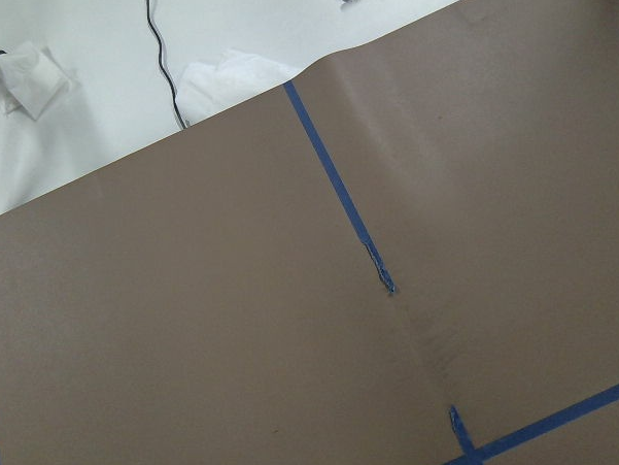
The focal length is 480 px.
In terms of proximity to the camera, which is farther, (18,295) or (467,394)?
(18,295)

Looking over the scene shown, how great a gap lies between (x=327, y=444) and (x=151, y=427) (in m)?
0.161

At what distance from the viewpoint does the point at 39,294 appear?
19.41 inches

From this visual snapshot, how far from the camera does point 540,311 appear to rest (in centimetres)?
41.3

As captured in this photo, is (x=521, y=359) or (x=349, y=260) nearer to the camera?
(x=521, y=359)

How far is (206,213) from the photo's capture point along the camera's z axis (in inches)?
19.30

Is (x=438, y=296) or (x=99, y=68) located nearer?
(x=438, y=296)

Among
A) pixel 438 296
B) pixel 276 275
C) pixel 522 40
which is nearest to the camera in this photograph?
pixel 438 296

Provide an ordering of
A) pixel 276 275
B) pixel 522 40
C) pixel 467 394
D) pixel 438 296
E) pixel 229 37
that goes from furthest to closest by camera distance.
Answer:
1. pixel 229 37
2. pixel 522 40
3. pixel 276 275
4. pixel 438 296
5. pixel 467 394

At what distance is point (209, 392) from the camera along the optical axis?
0.437 metres

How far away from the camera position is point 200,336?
1.489 ft

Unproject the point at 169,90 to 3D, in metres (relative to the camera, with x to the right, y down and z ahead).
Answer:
(-0.195, -0.198, 0.663)

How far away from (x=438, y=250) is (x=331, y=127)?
167 mm

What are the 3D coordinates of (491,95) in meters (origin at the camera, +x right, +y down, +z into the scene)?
(0.182, -0.137, 0.479)

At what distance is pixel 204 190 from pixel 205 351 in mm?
164

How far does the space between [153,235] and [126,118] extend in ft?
0.812

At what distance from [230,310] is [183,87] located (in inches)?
13.57

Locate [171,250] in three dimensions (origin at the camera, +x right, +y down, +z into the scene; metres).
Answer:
(-0.140, 0.018, 0.485)

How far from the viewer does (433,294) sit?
16.98 inches

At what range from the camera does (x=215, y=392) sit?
1.432 ft

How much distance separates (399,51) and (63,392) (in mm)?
484

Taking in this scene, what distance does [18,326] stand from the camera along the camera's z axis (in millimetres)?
486

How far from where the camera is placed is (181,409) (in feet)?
1.431
